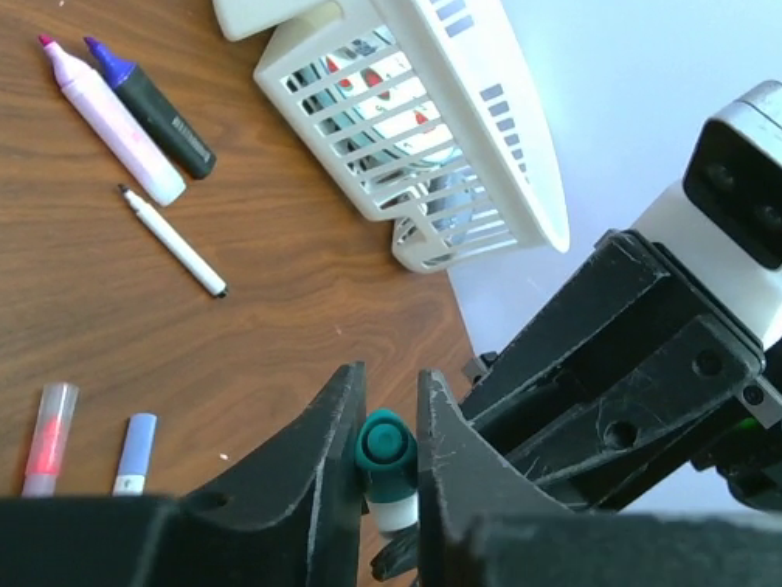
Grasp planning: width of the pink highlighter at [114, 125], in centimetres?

Maybe 2.2 cm.

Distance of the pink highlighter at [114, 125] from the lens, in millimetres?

Looks like 326 mm.

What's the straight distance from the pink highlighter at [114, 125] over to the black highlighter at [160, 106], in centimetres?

Roughly 3.9 cm in a straight line.

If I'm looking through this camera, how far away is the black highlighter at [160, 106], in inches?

Maybe 14.1 in.

